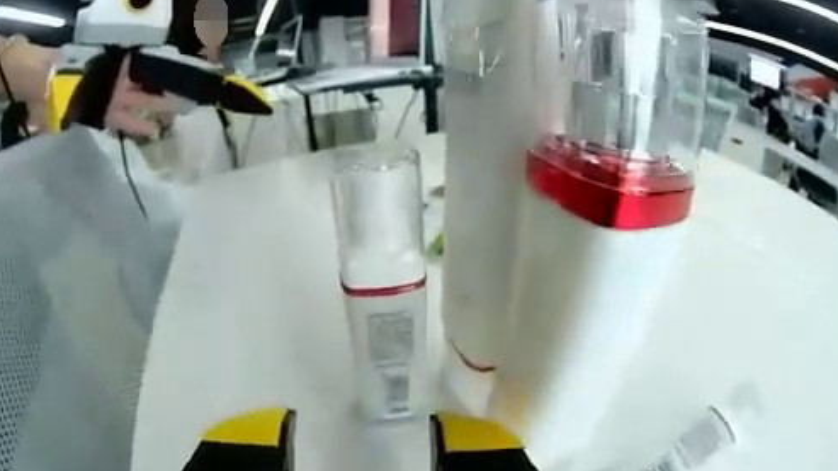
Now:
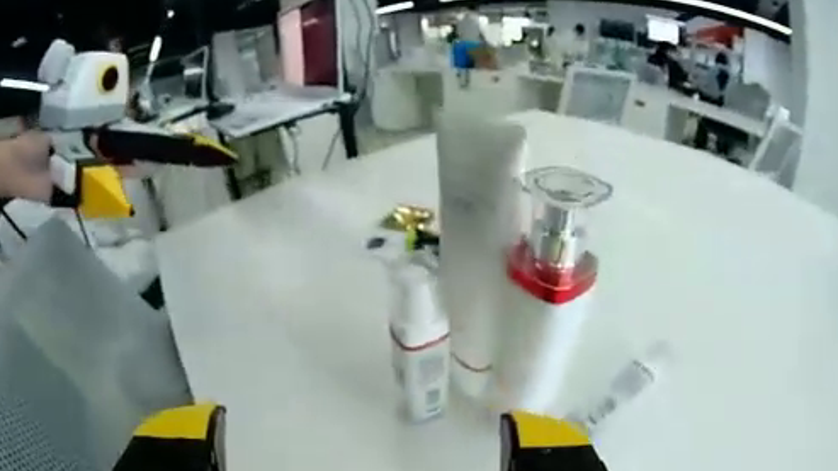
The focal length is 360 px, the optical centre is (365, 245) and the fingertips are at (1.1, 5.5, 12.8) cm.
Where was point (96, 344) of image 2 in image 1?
[86, 254]
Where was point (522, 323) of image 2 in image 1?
[548, 269]
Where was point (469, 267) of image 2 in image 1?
[476, 189]
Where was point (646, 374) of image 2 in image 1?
[725, 430]
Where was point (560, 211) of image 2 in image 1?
[610, 39]
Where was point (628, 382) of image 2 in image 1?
[701, 437]
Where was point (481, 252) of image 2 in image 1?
[491, 157]
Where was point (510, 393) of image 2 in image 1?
[519, 407]
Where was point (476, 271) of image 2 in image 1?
[484, 194]
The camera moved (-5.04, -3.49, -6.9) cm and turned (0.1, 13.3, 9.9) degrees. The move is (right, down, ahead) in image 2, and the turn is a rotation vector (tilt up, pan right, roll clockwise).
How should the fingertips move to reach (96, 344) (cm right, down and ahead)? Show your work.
Match in image 1: (86, 254)
Lens distortion: too large to triangulate
Estimated depth ≈ 23.5 cm
Right of the camera ≈ -23.0 cm
Down from the camera ≈ 8.4 cm
Offset = (right, down, depth) − fingertips = (-23.0, 8.4, 23.5) − (1.1, 5.5, 12.8) = (-24.1, 2.9, 10.7) cm
Would closing now pinch that exact spot? no
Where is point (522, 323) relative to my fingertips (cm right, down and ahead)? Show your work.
Match in image 1: (548, 269)
Lens distortion: too large to triangulate
Estimated depth ≈ 15.8 cm
Right of the camera ≈ 7.5 cm
Down from the camera ≈ 3.8 cm
Offset = (right, down, depth) − fingertips = (7.5, 3.8, 15.8) − (1.1, 5.5, 12.8) = (6.4, -1.7, 3.0) cm
Would closing now pinch that exact spot? no
